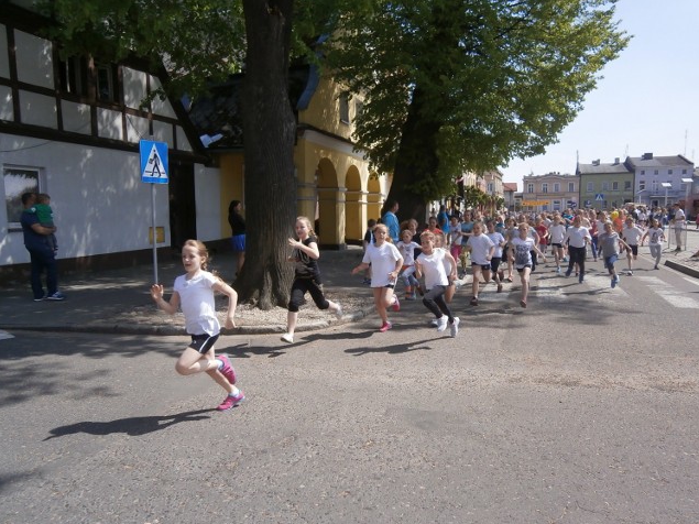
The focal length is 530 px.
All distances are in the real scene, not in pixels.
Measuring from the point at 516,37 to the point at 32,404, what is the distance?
15.2 meters

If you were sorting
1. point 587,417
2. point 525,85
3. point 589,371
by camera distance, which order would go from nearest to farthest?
point 587,417, point 589,371, point 525,85

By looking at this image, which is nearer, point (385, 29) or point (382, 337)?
point (382, 337)

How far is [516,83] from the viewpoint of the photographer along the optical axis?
1554 cm

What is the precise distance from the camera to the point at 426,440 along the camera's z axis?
4023 mm

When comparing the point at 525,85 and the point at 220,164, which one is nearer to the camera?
the point at 525,85

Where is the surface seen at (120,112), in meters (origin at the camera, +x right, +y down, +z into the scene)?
(-6.20, -4.04, 14.38)

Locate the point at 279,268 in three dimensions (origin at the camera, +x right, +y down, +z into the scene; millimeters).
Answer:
(-1207, 104, 9095)

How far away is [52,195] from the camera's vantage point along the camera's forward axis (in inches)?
492

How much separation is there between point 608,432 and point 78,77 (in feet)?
45.6

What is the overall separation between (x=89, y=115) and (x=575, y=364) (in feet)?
41.6

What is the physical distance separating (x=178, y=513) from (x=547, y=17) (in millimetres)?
16481

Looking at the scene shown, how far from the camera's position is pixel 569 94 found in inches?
635

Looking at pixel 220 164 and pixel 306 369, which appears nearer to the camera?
pixel 306 369

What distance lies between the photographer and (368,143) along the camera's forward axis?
1917 centimetres

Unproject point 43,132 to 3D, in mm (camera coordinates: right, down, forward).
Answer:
(-6949, -2936, 12062)

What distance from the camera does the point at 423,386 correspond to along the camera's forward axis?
534cm

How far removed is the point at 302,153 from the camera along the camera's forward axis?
19221 millimetres

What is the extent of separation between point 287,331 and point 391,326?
6.26 ft

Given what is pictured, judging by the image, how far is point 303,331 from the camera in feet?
26.4

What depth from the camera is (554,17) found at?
1568cm

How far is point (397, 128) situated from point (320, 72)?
4239 mm

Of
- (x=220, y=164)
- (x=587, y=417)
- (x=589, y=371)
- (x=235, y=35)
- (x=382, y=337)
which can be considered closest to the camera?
(x=587, y=417)
